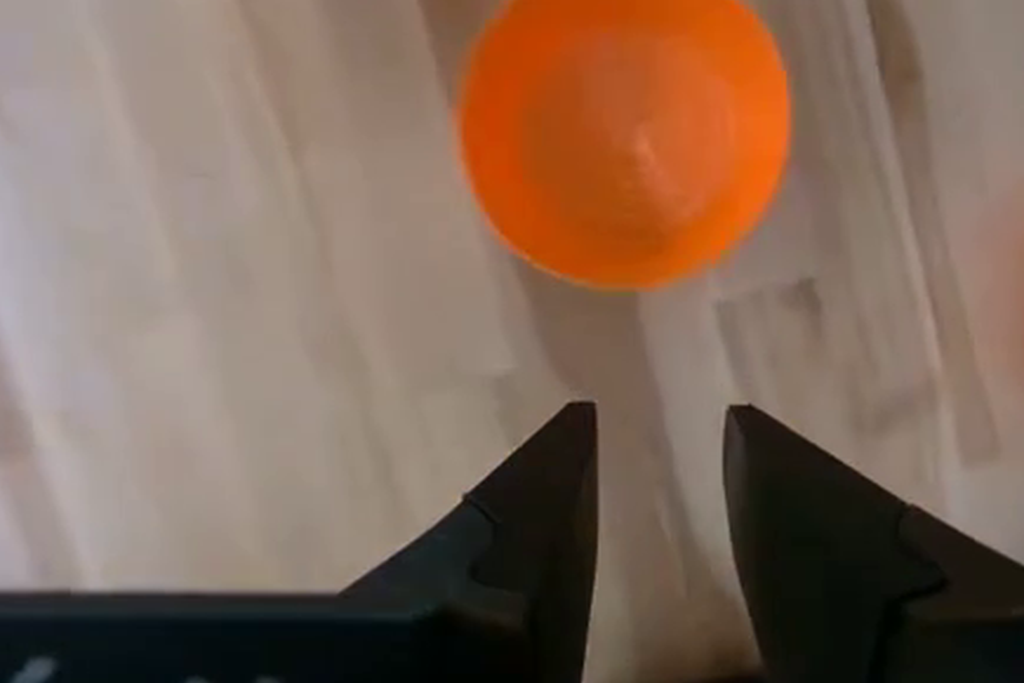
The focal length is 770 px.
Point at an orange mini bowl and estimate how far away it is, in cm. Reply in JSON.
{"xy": [627, 97], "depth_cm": 31.2}
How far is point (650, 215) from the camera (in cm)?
31.8
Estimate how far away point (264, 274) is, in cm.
32.9
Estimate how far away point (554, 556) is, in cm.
6.4
